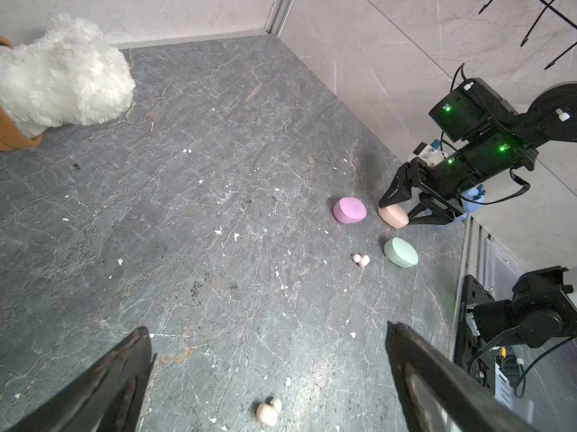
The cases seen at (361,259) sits 0.404 m from the camera.
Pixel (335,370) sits 0.310 m from the camera.
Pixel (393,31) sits 0.572 m from the camera.
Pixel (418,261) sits 0.490 m from the camera.
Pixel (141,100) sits 0.349 m from the camera.
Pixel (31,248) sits 0.216 m from the camera.
